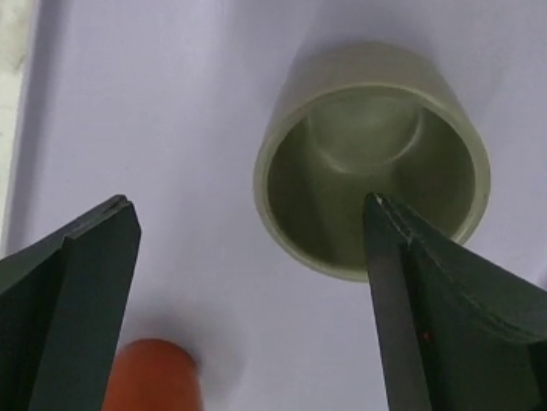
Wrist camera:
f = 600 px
Camera's-eye view: which sideways move, right or left, would carry the gripper clear of the grey-white cup?
Left.

Relative to the grey-white cup, is the camera's pointing error a rightward one?
No.

